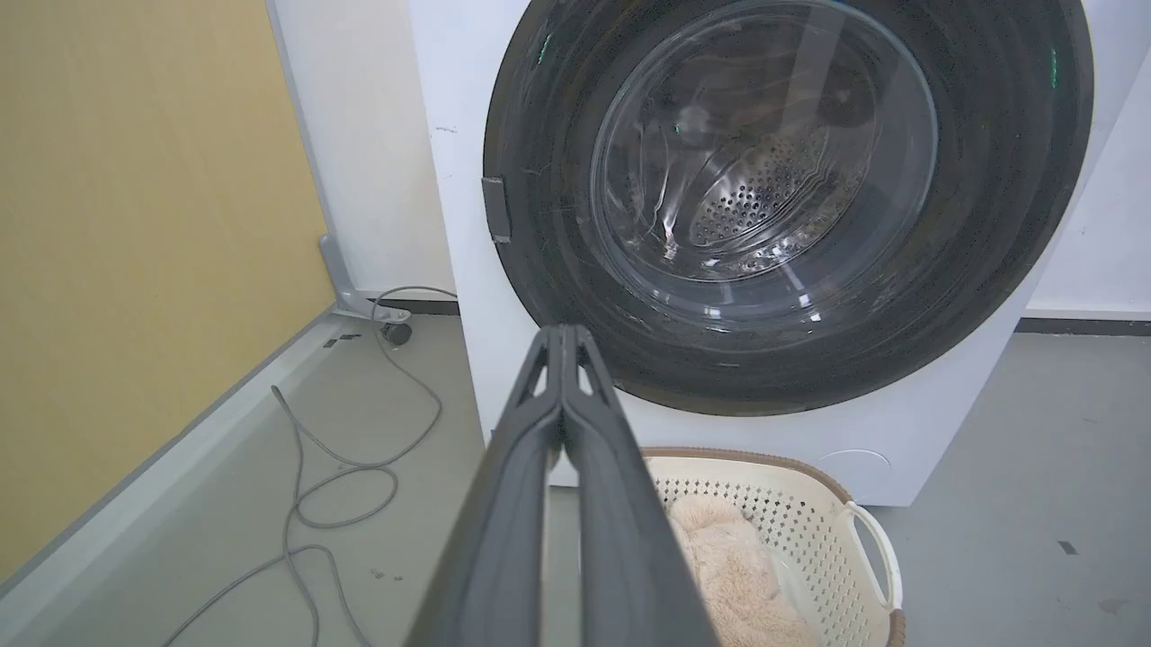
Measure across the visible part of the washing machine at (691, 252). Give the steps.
Real size ≈ 54.4 cm
Endpoints: (450, 252), (1046, 252)
Size in pixels = 1046 - 450 = 596 px
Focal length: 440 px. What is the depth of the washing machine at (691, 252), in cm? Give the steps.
Depth = focal length × real size / size in pixels = 440 × 54.4 / 596 = 40.2 cm
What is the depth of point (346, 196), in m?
1.040
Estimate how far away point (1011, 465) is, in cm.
67.3
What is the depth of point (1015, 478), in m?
0.651
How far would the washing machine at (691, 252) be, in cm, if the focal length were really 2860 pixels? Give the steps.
Depth = focal length × real size / size in pixels = 2860 × 54.4 / 596 = 261.0 cm
